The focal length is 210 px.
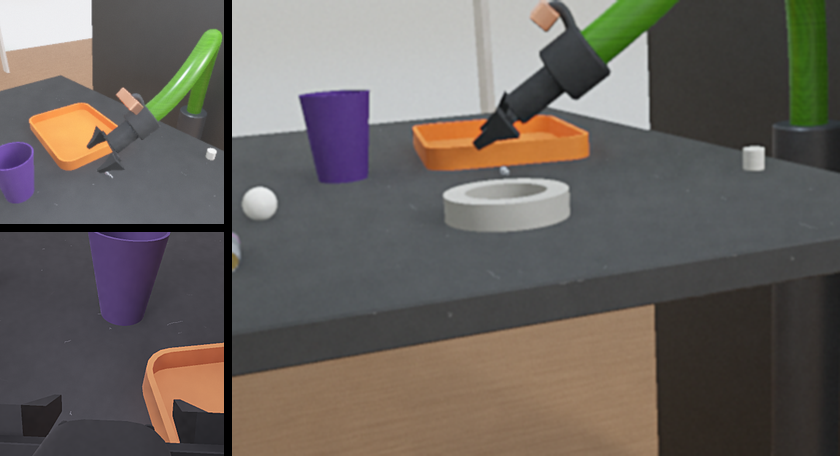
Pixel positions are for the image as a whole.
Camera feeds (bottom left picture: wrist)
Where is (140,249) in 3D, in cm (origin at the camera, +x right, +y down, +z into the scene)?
(2.7, -8.3, 19.2)

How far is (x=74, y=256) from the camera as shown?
41.0 centimetres

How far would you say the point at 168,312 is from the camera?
289mm

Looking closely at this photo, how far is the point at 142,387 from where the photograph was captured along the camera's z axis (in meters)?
0.195

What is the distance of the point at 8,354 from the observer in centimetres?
22.5

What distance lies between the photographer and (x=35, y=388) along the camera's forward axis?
0.195 meters

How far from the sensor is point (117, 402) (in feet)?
0.608

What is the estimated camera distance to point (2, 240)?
44.5 cm

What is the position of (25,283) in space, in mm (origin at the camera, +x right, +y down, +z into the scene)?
(-126, -88, 330)

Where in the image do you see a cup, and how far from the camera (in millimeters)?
(126, 264), 202 millimeters

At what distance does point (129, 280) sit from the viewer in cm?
21.6
